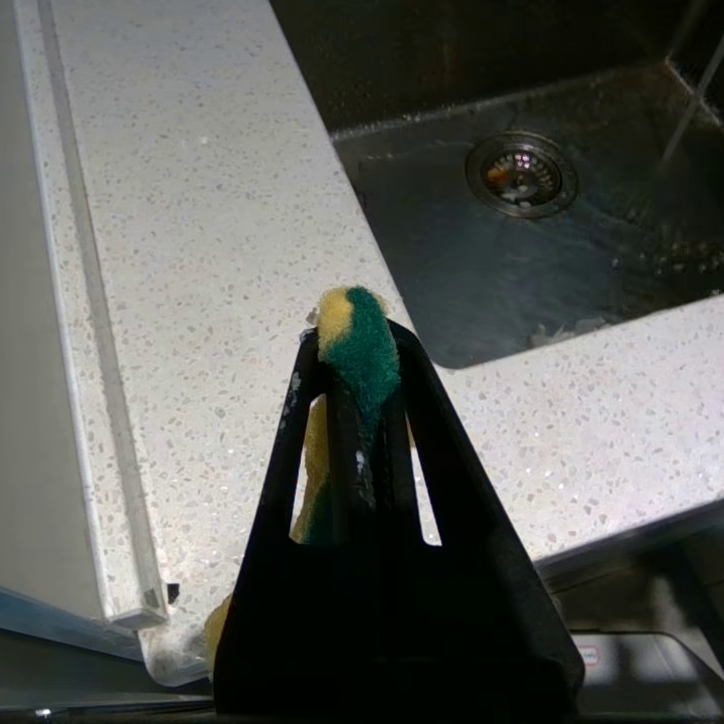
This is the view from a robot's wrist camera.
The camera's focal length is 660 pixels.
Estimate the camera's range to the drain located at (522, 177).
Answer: The z-distance from the camera to the drain located at (522, 177) is 69.7 centimetres.
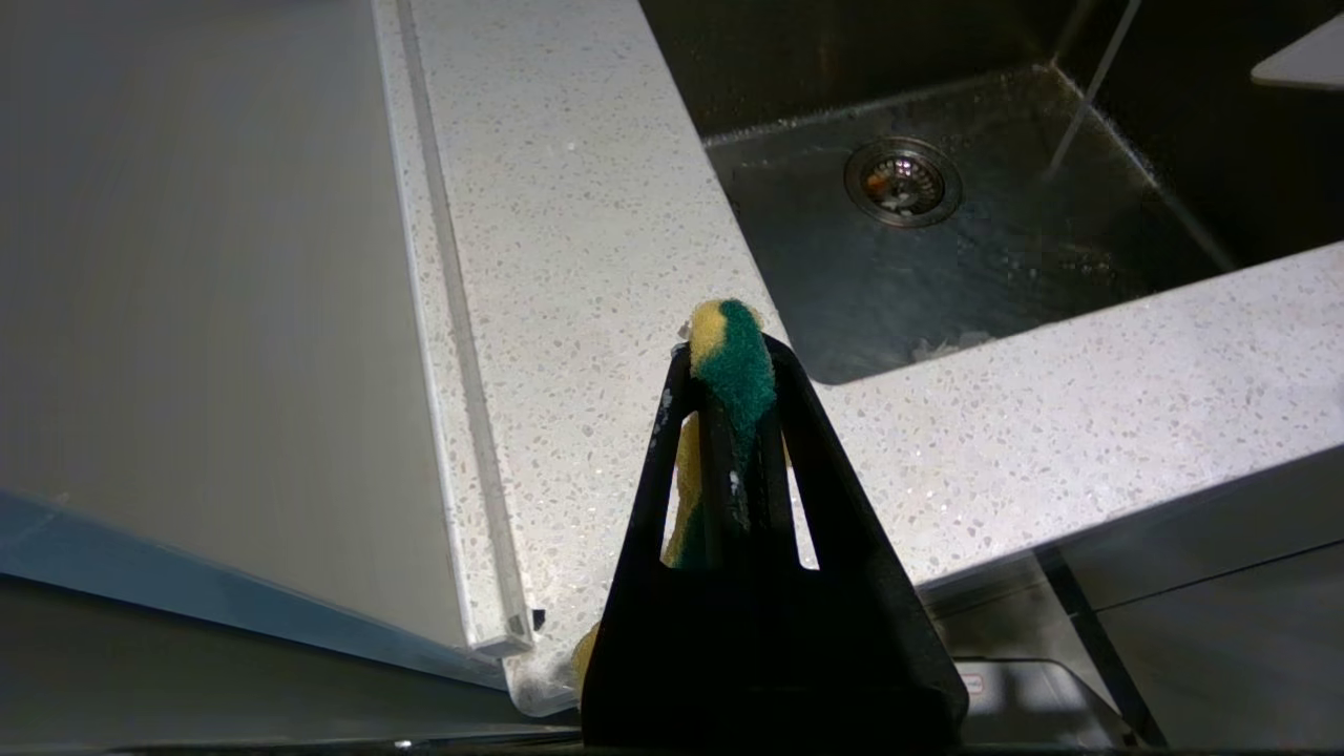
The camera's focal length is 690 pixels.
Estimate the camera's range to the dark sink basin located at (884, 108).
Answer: The z-distance from the camera to the dark sink basin located at (884, 108) is 73.2 centimetres.
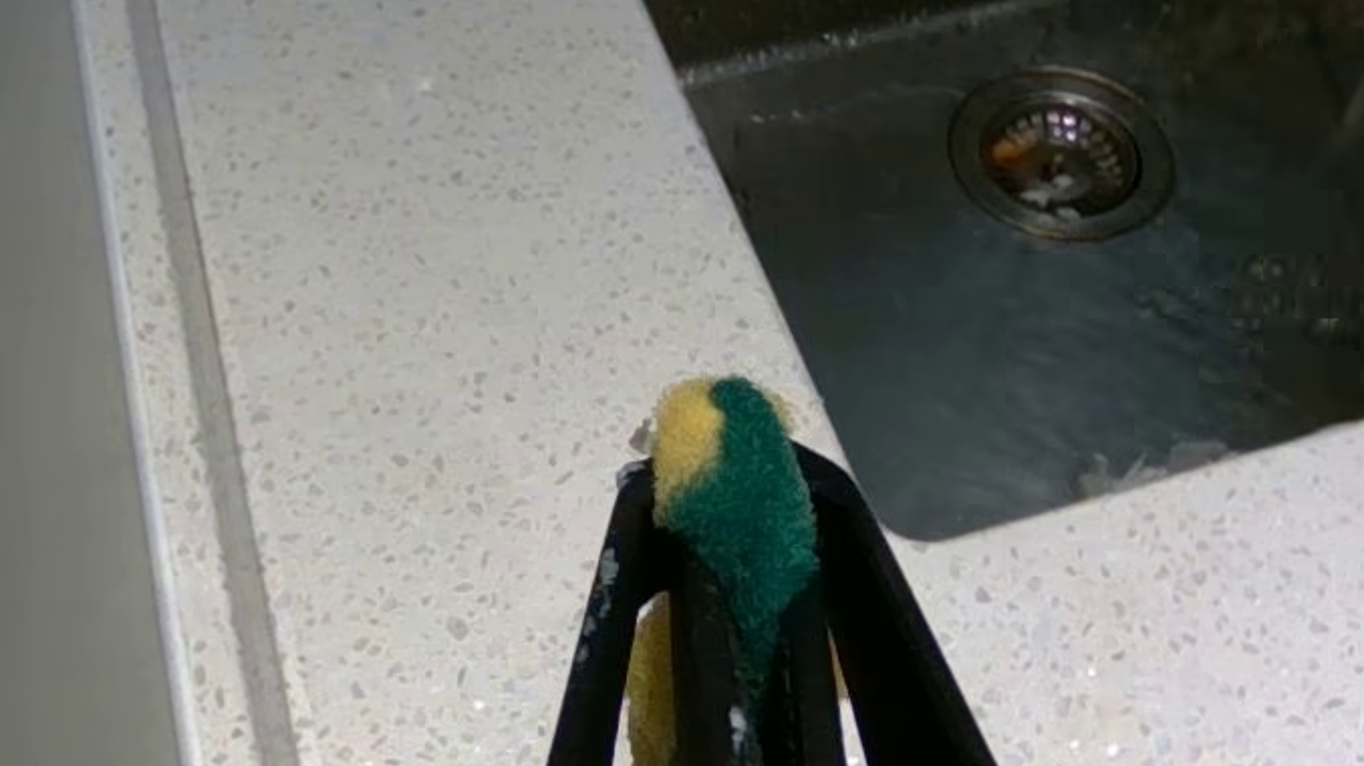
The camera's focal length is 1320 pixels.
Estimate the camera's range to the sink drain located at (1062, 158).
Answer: The z-distance from the camera to the sink drain located at (1062, 158) is 69.9 centimetres.
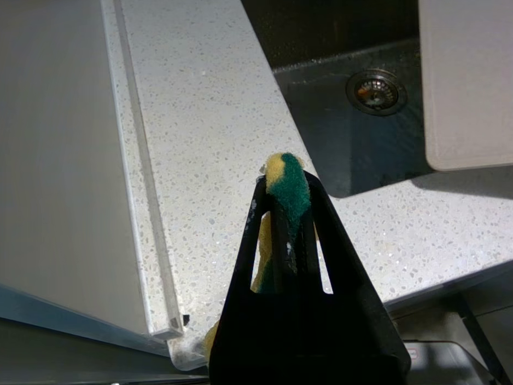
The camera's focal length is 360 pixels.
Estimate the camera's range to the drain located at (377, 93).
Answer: The z-distance from the camera to the drain located at (377, 93) is 69.8 centimetres.
